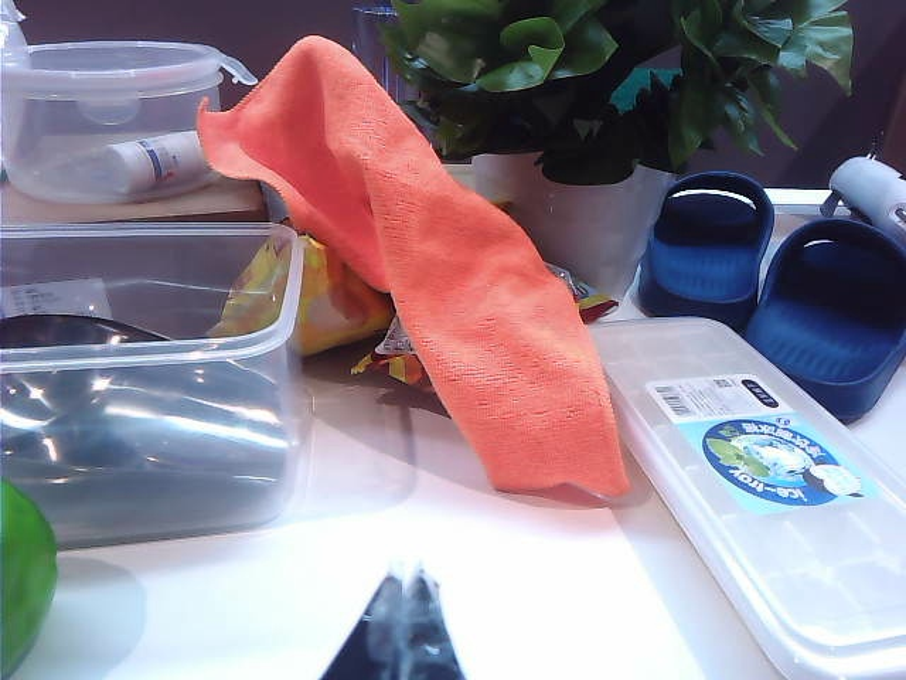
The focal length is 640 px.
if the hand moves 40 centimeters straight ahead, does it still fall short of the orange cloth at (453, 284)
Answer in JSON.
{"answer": false}
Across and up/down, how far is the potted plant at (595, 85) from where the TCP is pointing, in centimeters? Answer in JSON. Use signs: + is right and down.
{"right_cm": 7.5, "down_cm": -1.5}
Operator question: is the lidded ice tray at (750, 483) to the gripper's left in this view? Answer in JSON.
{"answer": false}
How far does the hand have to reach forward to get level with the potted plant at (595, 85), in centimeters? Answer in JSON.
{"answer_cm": 31.0}
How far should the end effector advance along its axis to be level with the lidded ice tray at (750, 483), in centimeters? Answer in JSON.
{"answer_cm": 15.6}
